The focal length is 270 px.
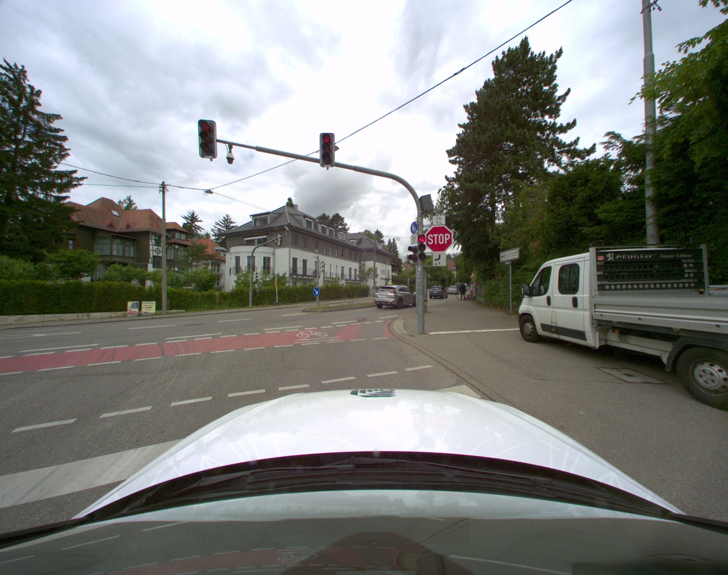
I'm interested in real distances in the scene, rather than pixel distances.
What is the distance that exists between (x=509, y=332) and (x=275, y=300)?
23649 mm

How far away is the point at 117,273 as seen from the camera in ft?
100

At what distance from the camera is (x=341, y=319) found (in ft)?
42.6

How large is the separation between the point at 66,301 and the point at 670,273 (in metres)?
29.9

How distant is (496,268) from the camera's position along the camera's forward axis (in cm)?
1630

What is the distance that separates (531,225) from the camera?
38.5 ft

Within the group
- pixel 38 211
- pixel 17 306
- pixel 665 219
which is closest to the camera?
pixel 665 219

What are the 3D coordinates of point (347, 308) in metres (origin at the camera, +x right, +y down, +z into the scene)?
(-1.47, 1.49, 18.42)

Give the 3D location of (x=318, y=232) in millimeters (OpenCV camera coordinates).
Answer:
(-7793, -8108, 41805)

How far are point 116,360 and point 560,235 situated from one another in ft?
43.4

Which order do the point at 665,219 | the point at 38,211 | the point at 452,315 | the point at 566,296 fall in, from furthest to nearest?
the point at 38,211 > the point at 452,315 > the point at 665,219 > the point at 566,296

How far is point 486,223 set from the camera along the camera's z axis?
776 inches

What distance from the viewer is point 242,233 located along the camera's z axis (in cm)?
3908

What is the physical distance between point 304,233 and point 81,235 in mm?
31089

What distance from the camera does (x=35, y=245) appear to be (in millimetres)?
27511

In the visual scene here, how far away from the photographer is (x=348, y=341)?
25.3ft

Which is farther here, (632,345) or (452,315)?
(452,315)

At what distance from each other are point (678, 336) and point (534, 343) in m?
3.49

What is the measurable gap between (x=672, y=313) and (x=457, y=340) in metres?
4.43

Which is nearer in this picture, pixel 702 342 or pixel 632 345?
pixel 702 342

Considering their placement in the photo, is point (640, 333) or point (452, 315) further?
point (452, 315)

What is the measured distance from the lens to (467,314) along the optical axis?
1365cm

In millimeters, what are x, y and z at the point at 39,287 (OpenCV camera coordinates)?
(-22069, 81, 18238)
